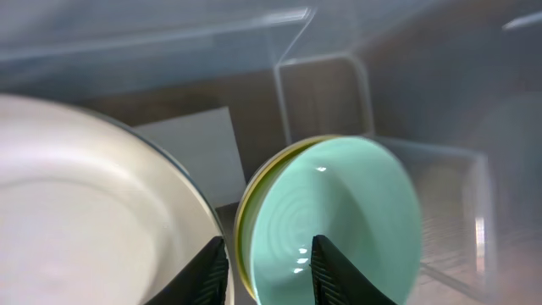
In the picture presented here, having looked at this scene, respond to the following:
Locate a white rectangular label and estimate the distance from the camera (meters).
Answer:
(190, 152), 0.200 meters

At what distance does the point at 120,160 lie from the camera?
146 millimetres

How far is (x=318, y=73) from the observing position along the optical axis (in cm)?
21.8

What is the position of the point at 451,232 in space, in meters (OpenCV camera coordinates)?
(0.180, 0.080, 0.273)

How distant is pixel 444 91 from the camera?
253 mm

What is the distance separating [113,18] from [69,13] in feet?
0.083

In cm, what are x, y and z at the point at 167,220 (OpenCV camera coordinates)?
(-6.4, 4.1, 16.9)

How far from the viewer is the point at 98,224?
0.559ft

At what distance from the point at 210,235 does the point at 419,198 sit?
0.674 ft

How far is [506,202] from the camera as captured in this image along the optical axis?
11.34 inches

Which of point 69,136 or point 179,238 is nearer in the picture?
point 69,136

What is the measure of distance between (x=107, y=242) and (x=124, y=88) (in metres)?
0.101

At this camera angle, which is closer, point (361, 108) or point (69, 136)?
point (69, 136)

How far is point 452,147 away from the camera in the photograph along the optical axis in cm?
26.2

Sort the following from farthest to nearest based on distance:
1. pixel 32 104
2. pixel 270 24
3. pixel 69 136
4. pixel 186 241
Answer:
pixel 270 24 → pixel 186 241 → pixel 69 136 → pixel 32 104

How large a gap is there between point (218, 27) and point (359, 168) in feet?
0.459

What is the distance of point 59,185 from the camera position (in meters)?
0.159

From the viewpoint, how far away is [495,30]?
26.2 cm
